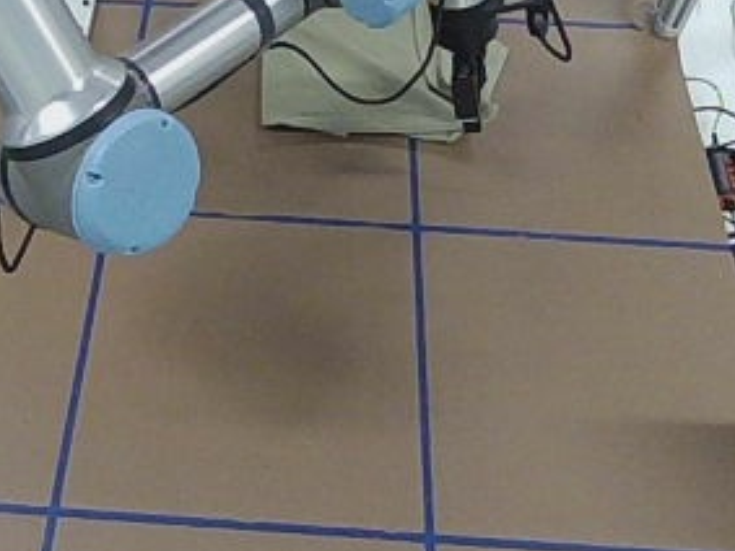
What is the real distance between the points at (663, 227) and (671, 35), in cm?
34.9
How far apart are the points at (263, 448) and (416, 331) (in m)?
0.237
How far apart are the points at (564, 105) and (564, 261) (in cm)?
26.8
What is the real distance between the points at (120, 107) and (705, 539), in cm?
76.0
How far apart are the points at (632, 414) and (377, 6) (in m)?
0.545
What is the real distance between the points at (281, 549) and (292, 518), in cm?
3.5
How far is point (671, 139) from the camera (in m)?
1.316
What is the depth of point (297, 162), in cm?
129.9
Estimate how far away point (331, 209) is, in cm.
125.0
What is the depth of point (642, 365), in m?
1.120
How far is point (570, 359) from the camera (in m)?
1.127
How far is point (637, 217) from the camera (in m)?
1.246
